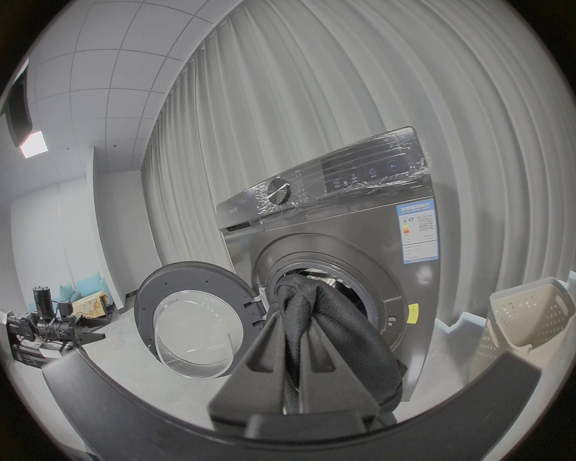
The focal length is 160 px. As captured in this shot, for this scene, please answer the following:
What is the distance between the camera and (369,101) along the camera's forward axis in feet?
1.683

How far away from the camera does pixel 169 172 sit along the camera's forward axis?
5.506ft

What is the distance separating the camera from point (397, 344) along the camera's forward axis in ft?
0.931

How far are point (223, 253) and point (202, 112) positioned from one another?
1.294 meters

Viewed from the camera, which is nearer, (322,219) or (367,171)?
(367,171)

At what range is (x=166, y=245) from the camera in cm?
237.5

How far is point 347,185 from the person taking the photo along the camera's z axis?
273mm

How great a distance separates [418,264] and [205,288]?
549 millimetres

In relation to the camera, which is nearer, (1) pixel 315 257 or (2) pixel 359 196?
(2) pixel 359 196

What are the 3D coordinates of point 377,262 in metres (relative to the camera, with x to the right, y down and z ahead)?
(0.179, 0.065, 0.284)

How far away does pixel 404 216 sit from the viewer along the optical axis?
0.774ft

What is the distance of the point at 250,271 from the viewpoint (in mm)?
507

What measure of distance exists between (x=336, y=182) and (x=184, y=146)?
174.9 cm

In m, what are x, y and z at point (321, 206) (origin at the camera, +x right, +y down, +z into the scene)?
(0.067, -0.049, 0.314)

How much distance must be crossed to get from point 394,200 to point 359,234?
3.64 inches

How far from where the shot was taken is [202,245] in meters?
1.503

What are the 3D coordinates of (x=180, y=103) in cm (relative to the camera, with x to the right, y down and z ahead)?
(-129.0, -151.8, 128.3)

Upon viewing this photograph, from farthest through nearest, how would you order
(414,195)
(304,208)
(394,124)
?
1. (394,124)
2. (304,208)
3. (414,195)

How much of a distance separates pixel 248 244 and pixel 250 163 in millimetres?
691

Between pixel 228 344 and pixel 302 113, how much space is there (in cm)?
107.4

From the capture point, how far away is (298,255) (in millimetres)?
394

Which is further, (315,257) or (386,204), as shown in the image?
(315,257)

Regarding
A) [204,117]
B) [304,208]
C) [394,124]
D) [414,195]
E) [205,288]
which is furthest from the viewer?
[204,117]
